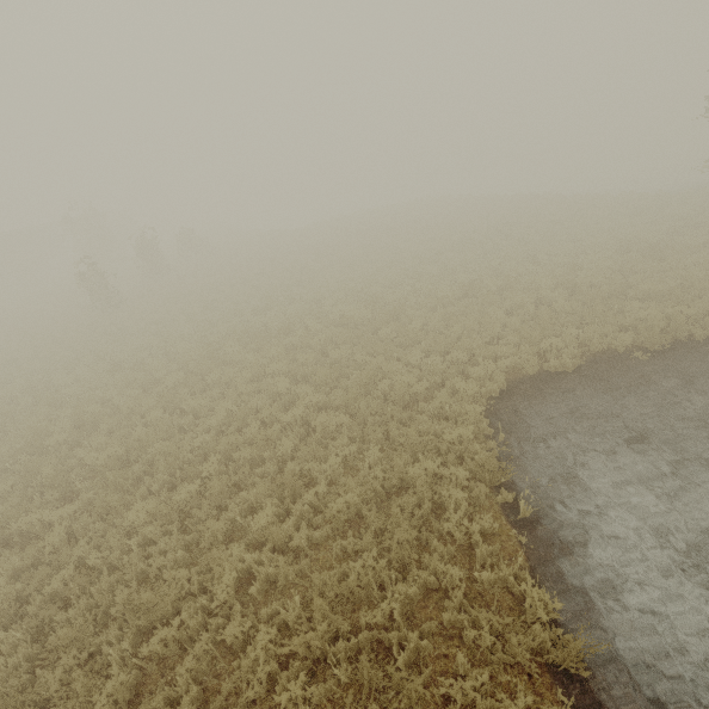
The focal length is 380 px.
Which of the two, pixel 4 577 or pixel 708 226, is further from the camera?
pixel 708 226

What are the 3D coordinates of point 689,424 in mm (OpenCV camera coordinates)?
(6720, 1397, 7751)

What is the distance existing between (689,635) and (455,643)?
2.88 m

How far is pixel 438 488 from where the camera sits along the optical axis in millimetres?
6957

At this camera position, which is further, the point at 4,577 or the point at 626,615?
the point at 4,577

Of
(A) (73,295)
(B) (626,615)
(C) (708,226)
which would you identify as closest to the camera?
(B) (626,615)

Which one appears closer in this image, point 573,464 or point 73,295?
point 573,464

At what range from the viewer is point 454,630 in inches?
203

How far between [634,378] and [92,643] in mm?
11747

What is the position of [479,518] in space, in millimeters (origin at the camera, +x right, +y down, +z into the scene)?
(2140, 2814, 6617)

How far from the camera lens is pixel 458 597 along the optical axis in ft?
17.2

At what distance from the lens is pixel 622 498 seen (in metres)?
6.62

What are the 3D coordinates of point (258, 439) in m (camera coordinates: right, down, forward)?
(-2.19, 1.94, 8.72)

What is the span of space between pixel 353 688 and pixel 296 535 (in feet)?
7.26

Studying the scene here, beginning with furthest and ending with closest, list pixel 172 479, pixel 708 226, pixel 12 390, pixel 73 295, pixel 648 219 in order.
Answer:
pixel 73 295
pixel 648 219
pixel 708 226
pixel 12 390
pixel 172 479

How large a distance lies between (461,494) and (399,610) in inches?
82.1

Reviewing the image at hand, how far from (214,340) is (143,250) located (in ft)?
51.7

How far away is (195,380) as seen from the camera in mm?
12455

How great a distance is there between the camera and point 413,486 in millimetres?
7286

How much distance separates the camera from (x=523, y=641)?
4.65m

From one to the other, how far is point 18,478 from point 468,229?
991 inches

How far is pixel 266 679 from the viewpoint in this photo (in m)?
5.00
